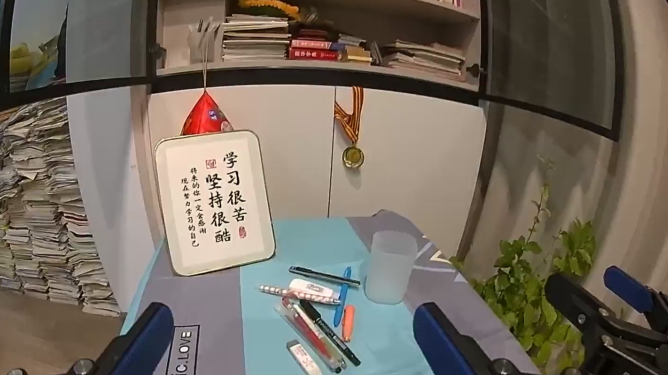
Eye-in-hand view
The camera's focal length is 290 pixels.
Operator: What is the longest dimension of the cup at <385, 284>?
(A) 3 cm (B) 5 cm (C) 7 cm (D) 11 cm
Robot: D
